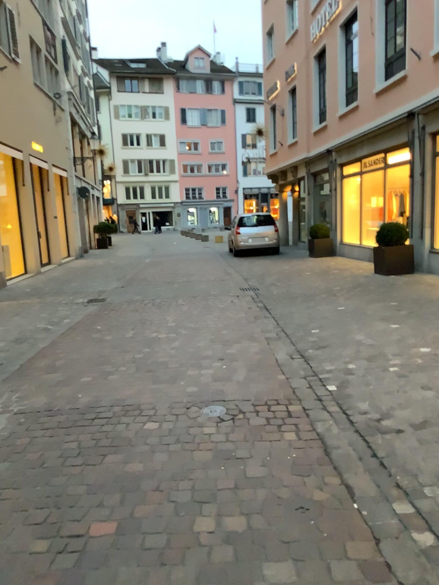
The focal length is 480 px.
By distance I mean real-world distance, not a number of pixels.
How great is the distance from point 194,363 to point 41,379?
4.45 feet

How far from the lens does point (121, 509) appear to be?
2.23 meters

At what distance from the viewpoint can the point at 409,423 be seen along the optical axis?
2.99 metres

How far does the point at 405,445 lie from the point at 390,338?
2.31m

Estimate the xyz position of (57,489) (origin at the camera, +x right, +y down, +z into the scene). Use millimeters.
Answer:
(-816, 1027, 2439)

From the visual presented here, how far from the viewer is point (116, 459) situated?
8.92 feet

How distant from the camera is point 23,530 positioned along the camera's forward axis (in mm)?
2117

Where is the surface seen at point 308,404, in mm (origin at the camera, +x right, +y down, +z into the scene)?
(640, 841, 3426)

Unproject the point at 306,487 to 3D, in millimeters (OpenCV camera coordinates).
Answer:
(431, 986, 2369)

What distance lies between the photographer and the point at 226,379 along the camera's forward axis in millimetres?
4027

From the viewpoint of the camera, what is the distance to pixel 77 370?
4398mm

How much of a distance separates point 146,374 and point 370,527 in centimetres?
252

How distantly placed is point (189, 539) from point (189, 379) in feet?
6.80

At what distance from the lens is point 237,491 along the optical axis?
92.5 inches

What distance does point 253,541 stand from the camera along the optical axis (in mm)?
1974

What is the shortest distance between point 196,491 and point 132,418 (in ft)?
3.43

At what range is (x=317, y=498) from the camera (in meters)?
2.27
